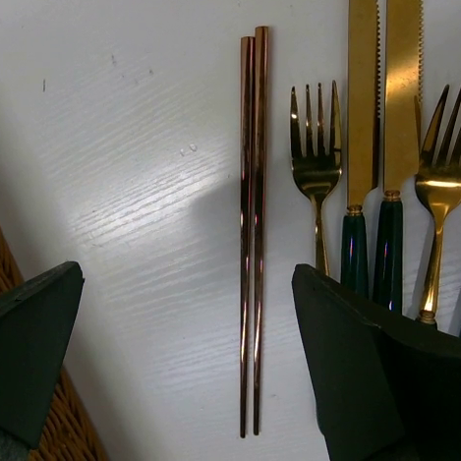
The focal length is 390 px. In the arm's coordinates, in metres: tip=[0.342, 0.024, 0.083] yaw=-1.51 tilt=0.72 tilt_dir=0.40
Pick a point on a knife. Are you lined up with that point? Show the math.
Knife: pixel (404, 19)
Spot straight below the gripper: (225, 233)
Offset right in the picture: about 0.079 m
Offset up in the picture: about 0.104 m
Picture right, in the arm's axes = (cos(yaw), sin(yaw)) = (cos(-1.51), sin(-1.51)) = (0.061, -0.998)
Picture up, in the arm's axes = (-sin(yaw), cos(yaw)) = (0.998, 0.061)
Move = offset right * picture right + offset up * picture up = 0.079 * (0.061, -0.998) + 0.104 * (0.998, 0.061) = (0.109, -0.072) m
Target = tip + move = (0.342, 0.024) + (0.109, -0.072) = (0.451, -0.048) m
Length of the move = sqrt(0.109^2 + (-0.072)^2) = 0.131 m
Lined up (within 0.02 m)? 0.131 >= 0.02, so no
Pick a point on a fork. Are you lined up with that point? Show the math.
Fork: pixel (316, 171)
Spot straight below the gripper: (225, 233)
Offset right in the picture: about 0.046 m
Offset up in the picture: about 0.036 m
Picture right, in the arm's axes = (cos(yaw), sin(yaw)) = (cos(-1.51), sin(-1.51)) = (0.061, -0.998)
Picture up, in the arm's axes = (-sin(yaw), cos(yaw)) = (0.998, 0.061)
Move = offset right * picture right + offset up * picture up = 0.046 * (0.061, -0.998) + 0.036 * (0.998, 0.061) = (0.039, -0.044) m
Target = tip + move = (0.342, 0.024) + (0.039, -0.044) = (0.381, -0.020) m
Length of the move = sqrt(0.039^2 + (-0.044)^2) = 0.059 m
Lined up (within 0.02 m)? 0.059 >= 0.02, so no
